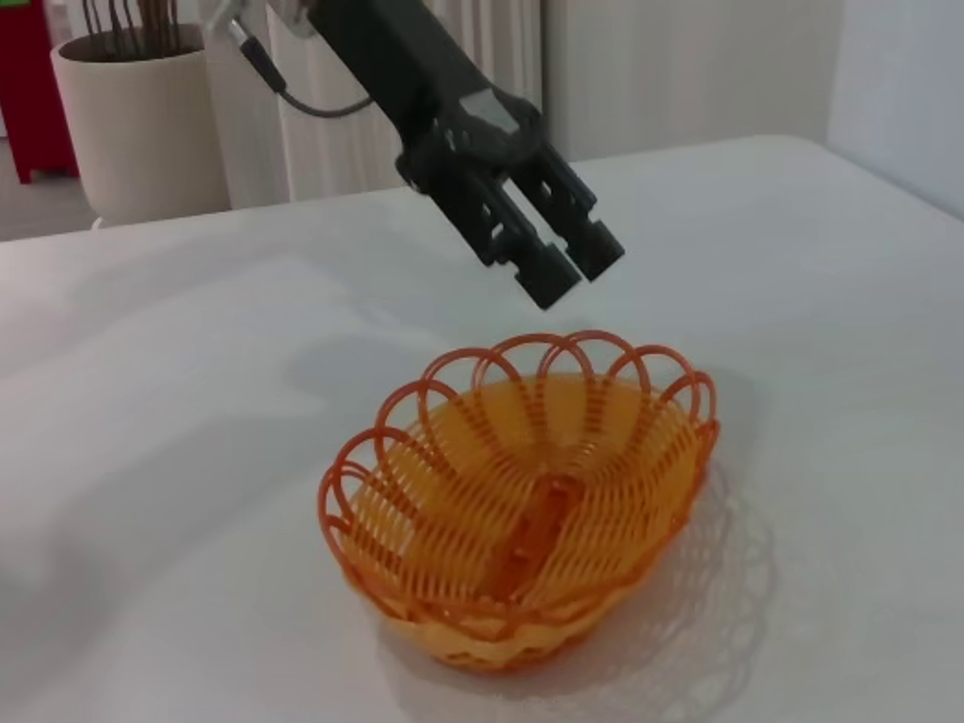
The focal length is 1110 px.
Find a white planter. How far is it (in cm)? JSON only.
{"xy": [146, 111], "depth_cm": 175.1}
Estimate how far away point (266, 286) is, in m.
0.608
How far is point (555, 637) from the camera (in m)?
0.330
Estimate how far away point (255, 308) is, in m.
0.582
